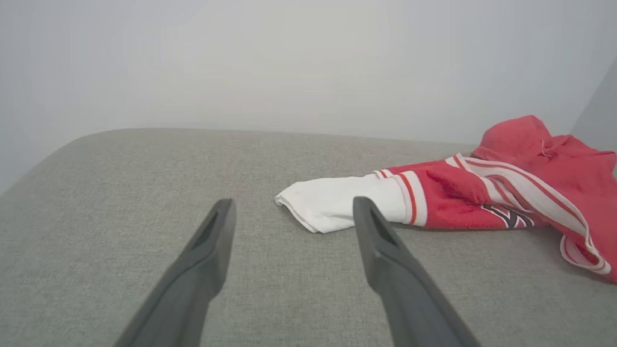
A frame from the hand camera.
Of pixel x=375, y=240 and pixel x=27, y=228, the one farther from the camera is pixel x=27, y=228.
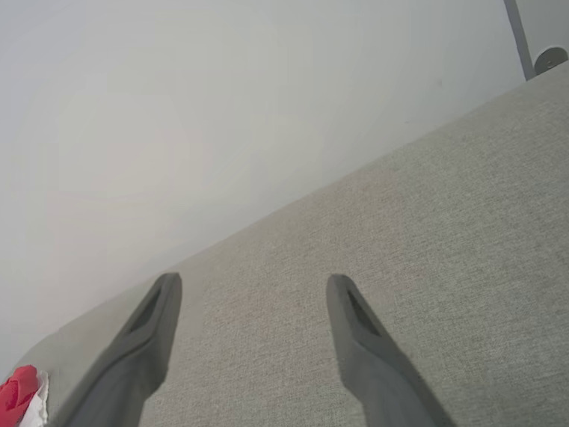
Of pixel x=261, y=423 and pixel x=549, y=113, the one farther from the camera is pixel x=549, y=113.
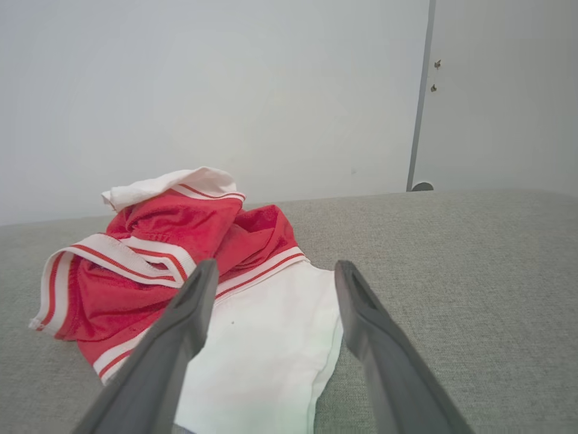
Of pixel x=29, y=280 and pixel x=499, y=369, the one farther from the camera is pixel x=29, y=280.
